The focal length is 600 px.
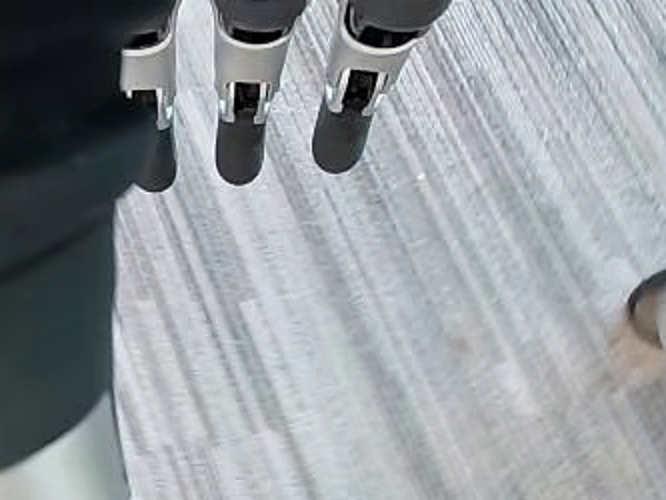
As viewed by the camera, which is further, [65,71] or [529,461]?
[529,461]

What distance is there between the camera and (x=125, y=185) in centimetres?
7.0

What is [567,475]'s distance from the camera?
579 mm

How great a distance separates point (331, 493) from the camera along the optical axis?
23.01 inches

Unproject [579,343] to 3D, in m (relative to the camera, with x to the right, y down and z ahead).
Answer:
(0.208, 0.080, 0.584)

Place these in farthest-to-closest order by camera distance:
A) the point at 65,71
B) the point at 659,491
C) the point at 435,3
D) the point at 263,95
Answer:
1. the point at 659,491
2. the point at 263,95
3. the point at 435,3
4. the point at 65,71

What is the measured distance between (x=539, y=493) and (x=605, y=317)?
0.535 feet

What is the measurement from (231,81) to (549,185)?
0.49 m

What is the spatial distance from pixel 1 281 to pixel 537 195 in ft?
1.90

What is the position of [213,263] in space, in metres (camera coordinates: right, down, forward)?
(-0.121, 0.014, 0.607)

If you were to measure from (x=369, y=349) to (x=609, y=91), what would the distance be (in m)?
0.32

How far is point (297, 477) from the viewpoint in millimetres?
585

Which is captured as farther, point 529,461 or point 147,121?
point 529,461

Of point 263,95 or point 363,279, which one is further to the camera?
point 363,279

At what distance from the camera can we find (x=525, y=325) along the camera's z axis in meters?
0.59

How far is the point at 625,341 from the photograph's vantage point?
22.92 inches

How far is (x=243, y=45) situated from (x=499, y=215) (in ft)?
1.60

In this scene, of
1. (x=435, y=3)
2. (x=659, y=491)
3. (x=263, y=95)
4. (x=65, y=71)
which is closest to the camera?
(x=65, y=71)

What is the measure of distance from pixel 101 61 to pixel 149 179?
0.12 meters

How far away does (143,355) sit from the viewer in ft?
2.02

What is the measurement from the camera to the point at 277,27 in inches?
4.93

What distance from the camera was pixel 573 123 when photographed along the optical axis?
0.60 m

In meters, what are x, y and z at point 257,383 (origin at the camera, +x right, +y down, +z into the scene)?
(-0.074, 0.131, 0.594)
